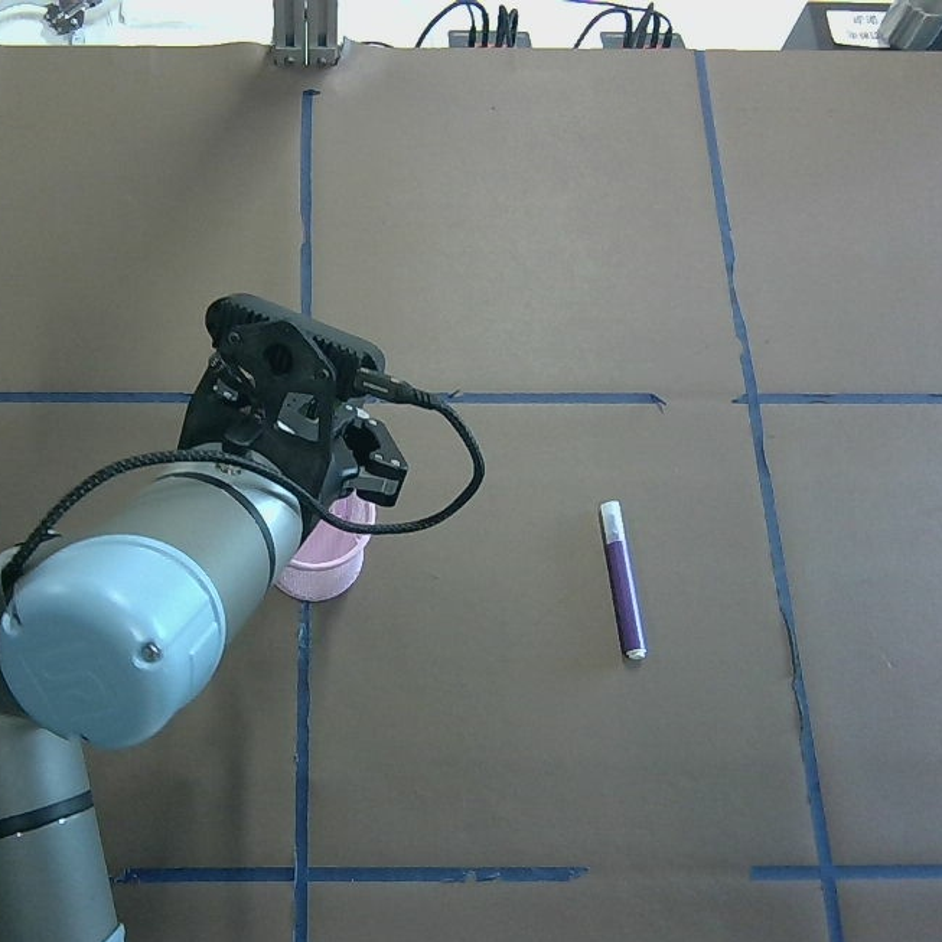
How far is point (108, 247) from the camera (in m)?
0.950
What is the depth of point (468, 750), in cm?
79.0
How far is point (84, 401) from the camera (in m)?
0.895
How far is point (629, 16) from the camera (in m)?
1.130
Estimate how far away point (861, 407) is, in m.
0.898
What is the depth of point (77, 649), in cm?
36.9
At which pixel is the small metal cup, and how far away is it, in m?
(913, 25), 1.077 m
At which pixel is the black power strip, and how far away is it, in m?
(478, 33), 1.133 m
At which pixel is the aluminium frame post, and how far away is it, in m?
(305, 32), 0.993 m
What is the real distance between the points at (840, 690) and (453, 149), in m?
0.606
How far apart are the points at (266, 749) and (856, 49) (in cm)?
92.5
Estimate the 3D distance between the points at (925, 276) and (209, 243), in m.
0.672
